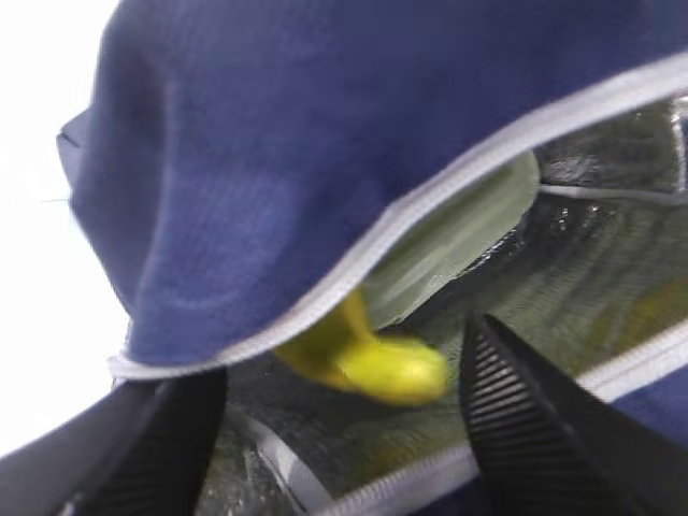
What's the distance to pixel 191,412 from the camera position?
A: 3.8 inches
B: 2.4 inches
Answer: A
Is pixel 57,94 more remote from the camera than pixel 159,500?
A: Yes
B: No
Answer: A
What's the as-the-crow-flies distance from pixel 67,26 to pixel 191,412?
A: 19.6 inches
B: 9.5 inches
Answer: B
the depth at pixel 67,26?
A: 18.5 inches
B: 10.4 inches
Answer: B
Tell which is farther away: pixel 80,337 or pixel 87,462.
A: pixel 87,462
B: pixel 80,337
Answer: B
